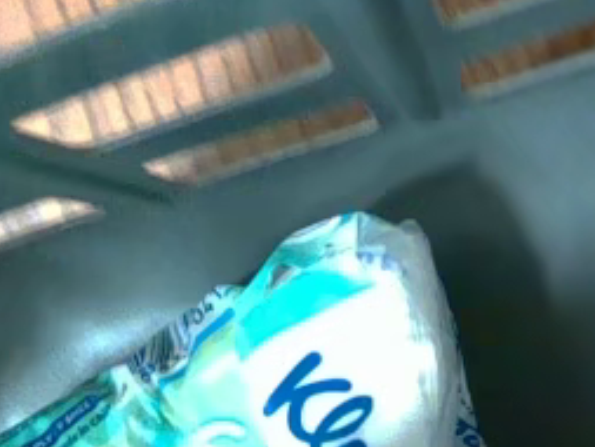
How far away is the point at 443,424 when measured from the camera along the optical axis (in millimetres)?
78

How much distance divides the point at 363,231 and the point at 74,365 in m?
0.051

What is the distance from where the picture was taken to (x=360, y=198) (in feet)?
0.326

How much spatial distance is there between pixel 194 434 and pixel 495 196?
0.048 m

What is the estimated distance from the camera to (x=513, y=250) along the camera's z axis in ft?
0.333

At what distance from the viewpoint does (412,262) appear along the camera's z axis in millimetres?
83

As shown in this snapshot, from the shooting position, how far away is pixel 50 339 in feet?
0.364

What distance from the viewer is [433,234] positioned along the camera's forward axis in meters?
0.101

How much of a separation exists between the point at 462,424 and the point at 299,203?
0.115 feet

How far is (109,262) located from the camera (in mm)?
106

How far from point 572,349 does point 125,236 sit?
0.063 meters

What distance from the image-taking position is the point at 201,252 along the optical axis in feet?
0.338

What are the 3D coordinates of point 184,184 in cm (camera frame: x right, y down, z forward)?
(-1.4, -0.5, 10.0)

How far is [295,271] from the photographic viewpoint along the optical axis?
0.082 m

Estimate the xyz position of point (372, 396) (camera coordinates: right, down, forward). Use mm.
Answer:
(8, 18, 78)

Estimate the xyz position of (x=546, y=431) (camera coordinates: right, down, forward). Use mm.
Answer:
(34, 29, 102)

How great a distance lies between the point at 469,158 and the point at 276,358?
38mm
